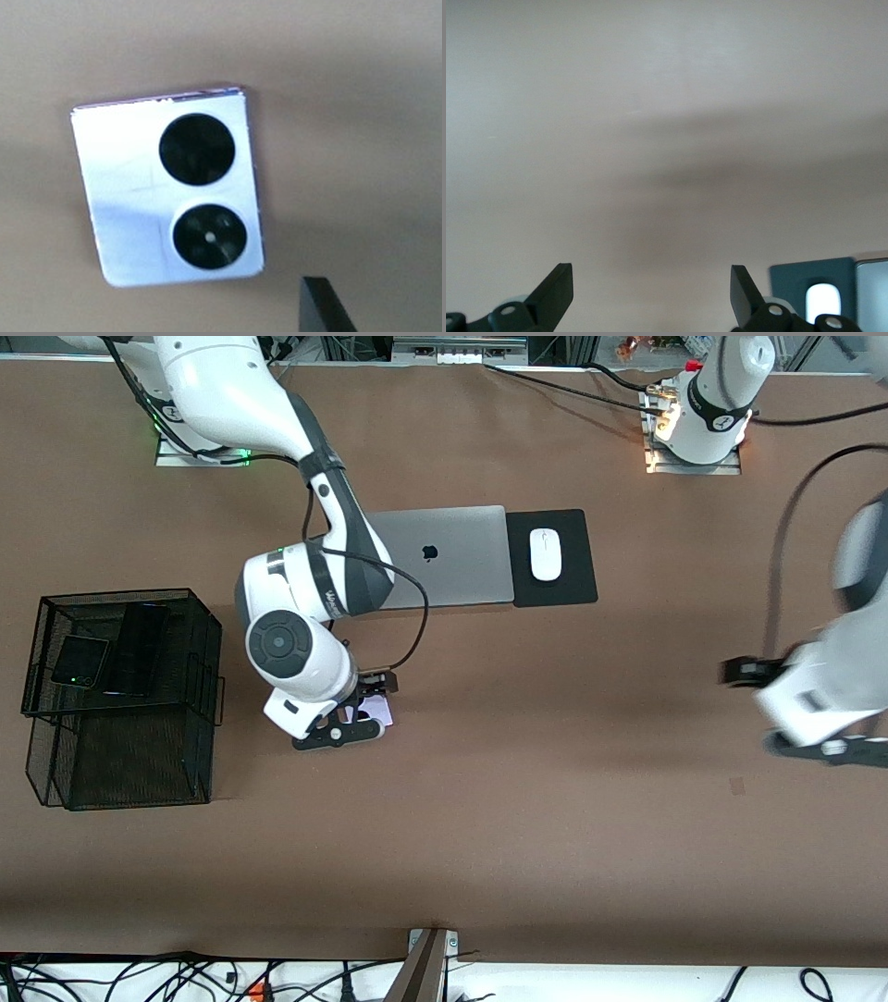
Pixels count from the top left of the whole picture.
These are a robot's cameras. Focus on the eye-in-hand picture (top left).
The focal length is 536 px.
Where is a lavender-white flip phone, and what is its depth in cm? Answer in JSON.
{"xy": [167, 185], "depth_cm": 23.3}
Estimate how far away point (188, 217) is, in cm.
23.5
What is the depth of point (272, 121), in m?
0.239
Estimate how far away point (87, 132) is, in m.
0.231
